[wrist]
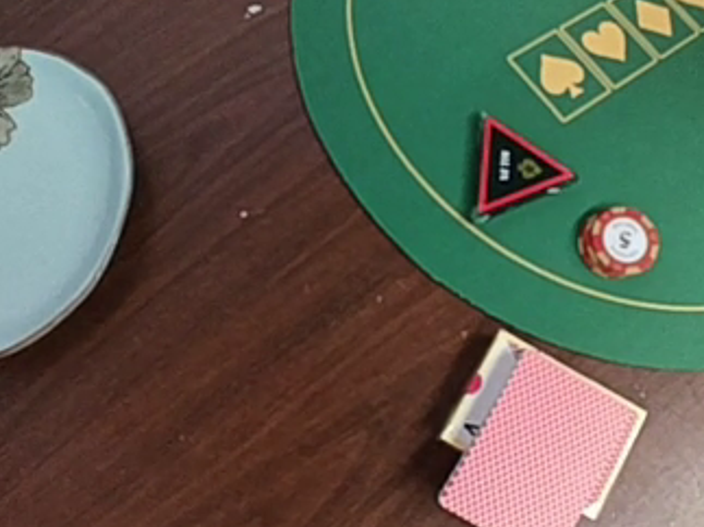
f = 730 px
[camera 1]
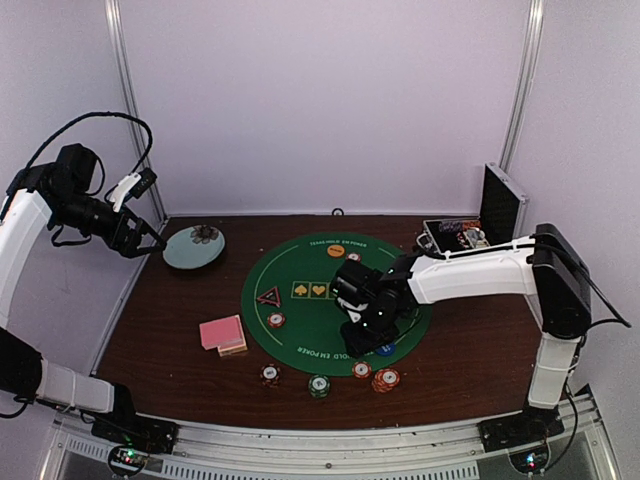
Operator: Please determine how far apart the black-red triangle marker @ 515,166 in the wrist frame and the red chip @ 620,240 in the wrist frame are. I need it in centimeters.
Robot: 7.3
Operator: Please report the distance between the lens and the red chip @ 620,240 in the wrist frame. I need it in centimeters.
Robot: 39.0
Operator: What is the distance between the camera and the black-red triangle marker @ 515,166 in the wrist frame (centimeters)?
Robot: 40.7
